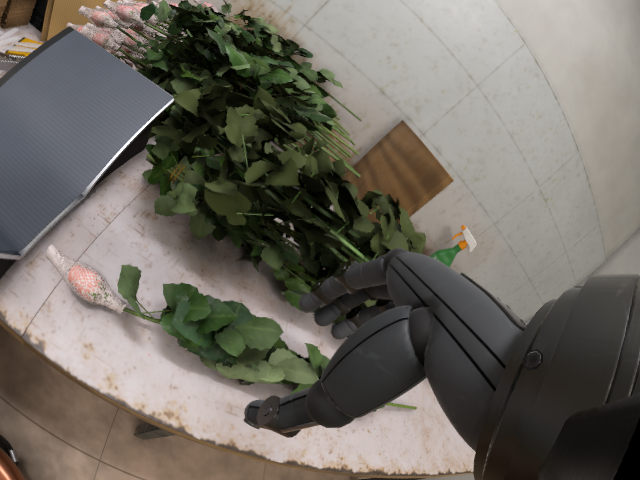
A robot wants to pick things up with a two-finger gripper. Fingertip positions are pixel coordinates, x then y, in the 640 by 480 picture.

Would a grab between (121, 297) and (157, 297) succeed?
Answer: No

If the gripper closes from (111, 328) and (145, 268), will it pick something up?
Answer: Yes

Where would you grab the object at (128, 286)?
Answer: [[103, 298], [146, 302]]

